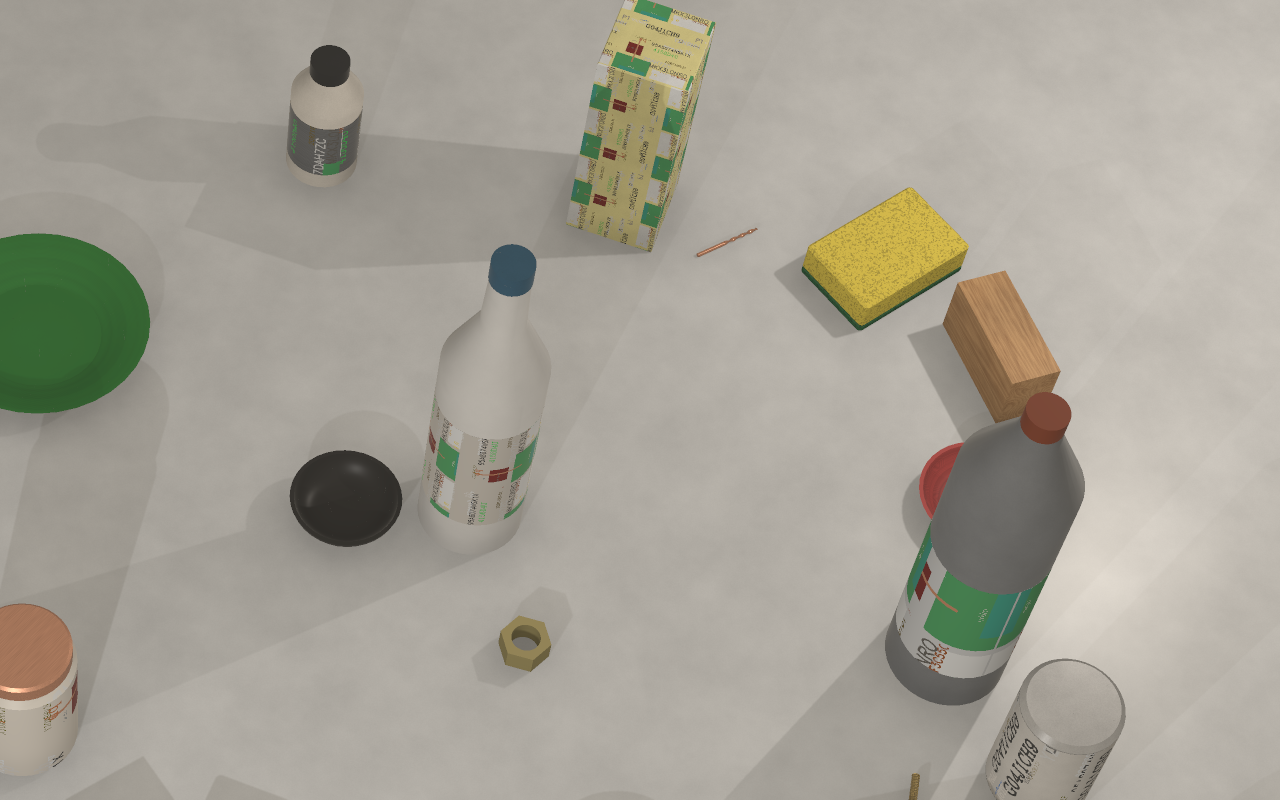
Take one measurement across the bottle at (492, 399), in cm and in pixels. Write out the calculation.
Physical span ≈ 7.4 cm
Edges: (435, 390), (543, 408)
Apparent span = √((543 − 435)² + (408 − 390)²) = 109 px
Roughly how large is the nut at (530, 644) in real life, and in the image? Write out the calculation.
Physical span ≈ 3.6 cm
Edges: (500, 636), (549, 650)
Apparent span = √((549 − 500)² + (650 − 636)²) = 51 px
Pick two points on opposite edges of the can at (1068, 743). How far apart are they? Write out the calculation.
Physical span ≈ 7.2 cm
Edges: (1008, 715), (1105, 761)
Apparent span = √((1105 − 1008)² + (761 − 715)²) = 107 px
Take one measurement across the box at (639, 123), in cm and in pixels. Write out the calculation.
Physical span ≈ 7.6 cm
Edges: (588, 111), (688, 135)
Apparent span = √((688 − 588)² + (135 − 111)²) = 103 px
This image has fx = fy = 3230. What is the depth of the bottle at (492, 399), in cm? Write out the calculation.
Distance from the camera = focal length × physical span / apparent span = 3230 × 7.4 / 109 = 219.3 cm
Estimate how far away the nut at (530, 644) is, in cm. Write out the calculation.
Distance from the camera = focal length × physical span / apparent span = 3230 × 3.6 / 51 = 228.0 cm
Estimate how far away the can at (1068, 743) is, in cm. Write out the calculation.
Distance from the camera = focal length × physical span / apparent span = 3230 × 7.2 / 107 = 217.3 cm
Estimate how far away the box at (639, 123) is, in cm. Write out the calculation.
Distance from the camera = focal length × physical span / apparent span = 3230 × 7.6 / 103 = 238.3 cm
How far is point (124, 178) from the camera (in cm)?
246.8
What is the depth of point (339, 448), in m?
2.357
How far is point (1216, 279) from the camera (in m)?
2.561
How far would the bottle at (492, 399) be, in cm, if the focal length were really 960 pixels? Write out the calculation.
Distance from the camera = focal length × physical span / apparent span = 960 × 7.4 / 109 = 65.2 cm
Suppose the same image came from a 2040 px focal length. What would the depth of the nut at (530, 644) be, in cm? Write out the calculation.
Distance from the camera = focal length × physical span / apparent span = 2040 × 3.6 / 51 = 144.0 cm
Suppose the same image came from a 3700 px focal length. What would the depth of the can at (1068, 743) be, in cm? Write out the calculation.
Distance from the camera = focal length × physical span / apparent span = 3700 × 7.2 / 107 = 249.0 cm
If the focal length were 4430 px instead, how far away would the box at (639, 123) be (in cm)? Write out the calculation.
Distance from the camera = focal length × physical span / apparent span = 4430 × 7.6 / 103 = 326.9 cm
